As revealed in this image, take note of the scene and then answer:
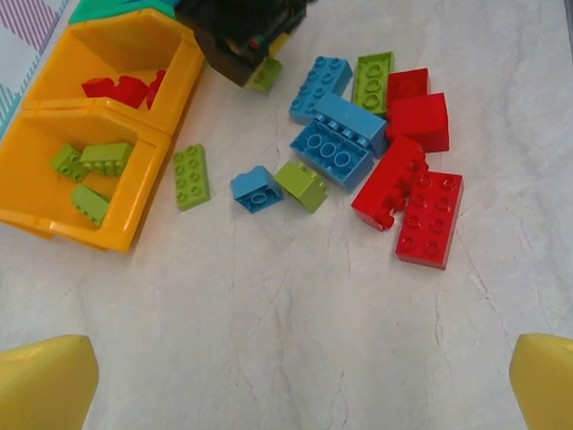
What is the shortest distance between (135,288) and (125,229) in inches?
2.29

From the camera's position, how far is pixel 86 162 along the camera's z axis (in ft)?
1.45

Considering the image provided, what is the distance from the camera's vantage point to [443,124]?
0.29 m

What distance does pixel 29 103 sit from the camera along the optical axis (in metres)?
0.45

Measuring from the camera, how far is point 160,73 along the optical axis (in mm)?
460

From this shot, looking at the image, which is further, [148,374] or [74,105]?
[74,105]

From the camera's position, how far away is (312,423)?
10.96 inches

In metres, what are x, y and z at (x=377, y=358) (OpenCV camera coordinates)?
(0.061, 0.095, 0.276)

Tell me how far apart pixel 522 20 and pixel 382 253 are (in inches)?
8.87

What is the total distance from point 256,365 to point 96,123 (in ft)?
0.90

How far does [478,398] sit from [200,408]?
0.640 feet

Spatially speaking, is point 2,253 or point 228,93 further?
point 2,253

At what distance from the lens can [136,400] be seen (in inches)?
13.52

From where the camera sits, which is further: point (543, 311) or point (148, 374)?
point (148, 374)

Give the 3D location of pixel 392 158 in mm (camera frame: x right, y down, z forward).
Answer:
(76, -40, 293)

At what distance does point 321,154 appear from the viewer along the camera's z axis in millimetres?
331

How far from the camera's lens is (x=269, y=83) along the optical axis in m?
0.40

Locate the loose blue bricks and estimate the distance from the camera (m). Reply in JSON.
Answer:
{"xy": [330, 154], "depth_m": 0.340}
